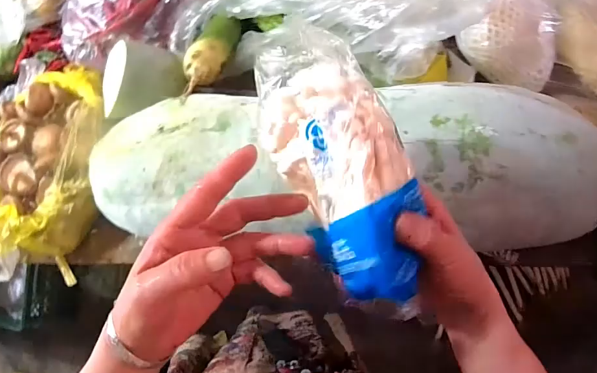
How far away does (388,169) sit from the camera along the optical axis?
9.93 inches

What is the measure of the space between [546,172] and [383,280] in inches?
10.16

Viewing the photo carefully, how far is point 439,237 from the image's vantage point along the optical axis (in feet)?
0.853

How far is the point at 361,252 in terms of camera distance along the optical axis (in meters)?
0.251

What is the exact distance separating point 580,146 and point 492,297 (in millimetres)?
230

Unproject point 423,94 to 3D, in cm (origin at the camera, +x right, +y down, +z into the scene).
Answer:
(13.5, -9.9, 40.6)

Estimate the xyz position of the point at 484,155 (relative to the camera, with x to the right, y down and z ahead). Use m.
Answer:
(0.190, -0.031, 0.373)

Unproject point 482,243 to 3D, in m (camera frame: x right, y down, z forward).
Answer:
(0.200, 0.059, 0.394)

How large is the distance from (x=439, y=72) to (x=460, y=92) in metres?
0.108

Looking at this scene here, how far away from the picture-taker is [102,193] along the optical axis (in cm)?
46.7

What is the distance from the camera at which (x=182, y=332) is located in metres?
0.270

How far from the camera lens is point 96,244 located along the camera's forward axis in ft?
1.928

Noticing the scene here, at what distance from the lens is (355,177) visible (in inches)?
9.82

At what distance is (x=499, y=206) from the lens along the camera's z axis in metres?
0.378

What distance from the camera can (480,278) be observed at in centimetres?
28.4
